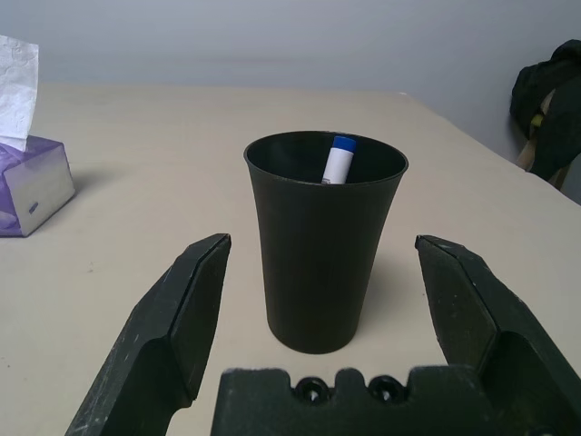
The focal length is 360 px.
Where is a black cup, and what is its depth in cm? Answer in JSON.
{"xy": [320, 255], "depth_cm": 17.8}
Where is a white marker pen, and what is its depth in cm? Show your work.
Position in the image: (338, 161)
Edge pixels: (328, 158), (350, 164)
Apparent size = √((350 - 328)² + (164 - 158)²) = 23 px
Actual size ≈ 1.3 cm
Depth = focal length × actual size / apparent size = 360 × 1.3 / 23 = 20.3 cm
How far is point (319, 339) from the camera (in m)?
0.21
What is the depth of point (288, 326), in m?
0.21
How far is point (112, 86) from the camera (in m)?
1.01
